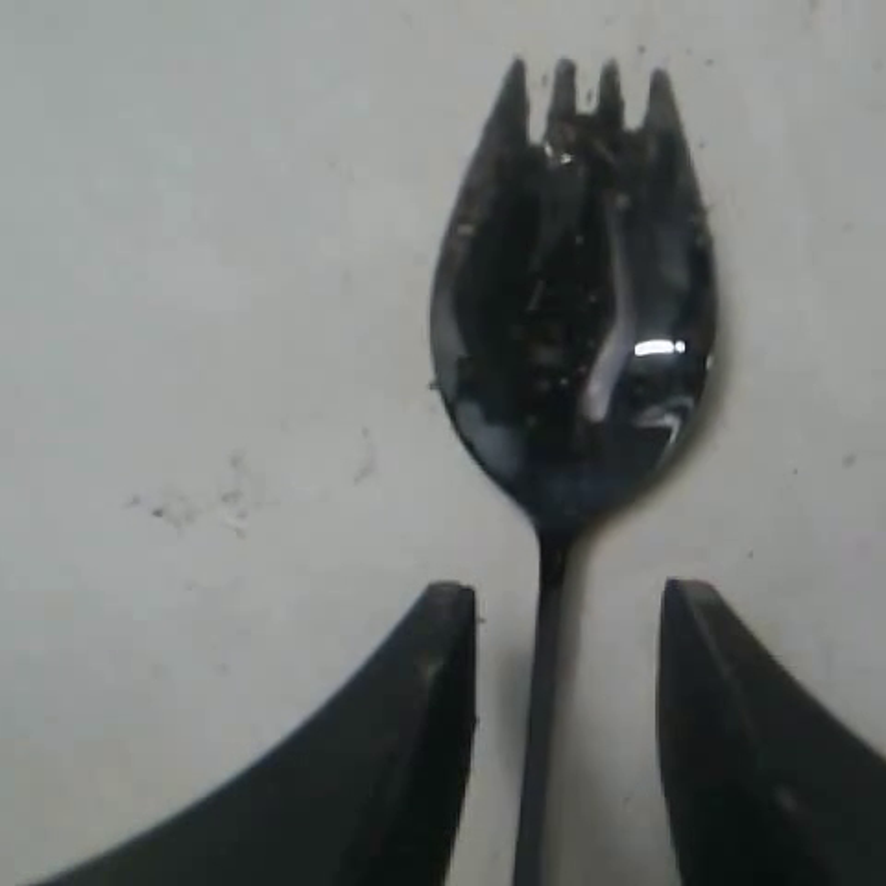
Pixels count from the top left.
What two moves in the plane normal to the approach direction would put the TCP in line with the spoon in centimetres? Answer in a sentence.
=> In the wrist camera view, aligning the jaws with the spoon takes a move of 0.1 centimetres right and 4.4 centimetres up.
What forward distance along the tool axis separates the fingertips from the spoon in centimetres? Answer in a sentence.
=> The approach-axis offset between the TCP and the spoon is 1.8 centimetres.
